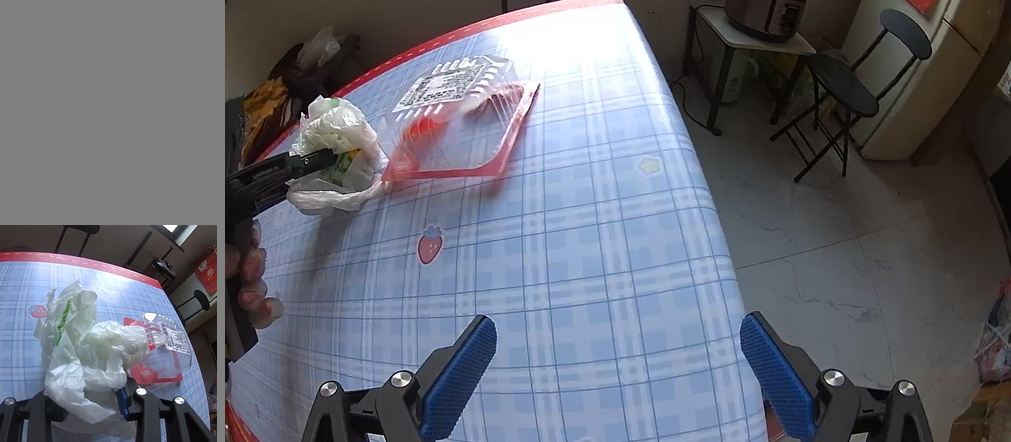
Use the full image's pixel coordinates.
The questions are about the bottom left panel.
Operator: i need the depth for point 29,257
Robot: 0.212 m
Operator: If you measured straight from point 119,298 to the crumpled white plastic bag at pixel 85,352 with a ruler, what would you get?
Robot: 0.209 m
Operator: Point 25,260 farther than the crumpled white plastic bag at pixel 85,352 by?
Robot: 0.119 m
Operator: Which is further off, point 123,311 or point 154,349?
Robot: point 123,311
